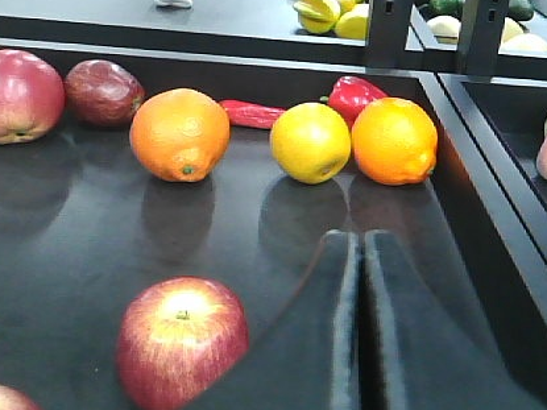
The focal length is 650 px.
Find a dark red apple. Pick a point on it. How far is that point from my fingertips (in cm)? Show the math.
Where the fingertips would meet: pixel (361, 281), depth ≈ 12.0 cm
Dark red apple: pixel (106, 95), depth ≈ 71.8 cm
Forward = object depth - fingertip depth = 71.8 - 12.0 = 59.8 cm
Right of the fingertips ≈ -27.9 cm
Down from the fingertips ≈ -5.5 cm
Total distance = √(forward² + right² + down²) = √(59.8² + (-27.9)² + (-5.5)²) = 66.2 cm
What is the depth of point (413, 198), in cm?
69.0
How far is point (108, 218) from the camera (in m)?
0.595
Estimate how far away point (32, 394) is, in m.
0.412
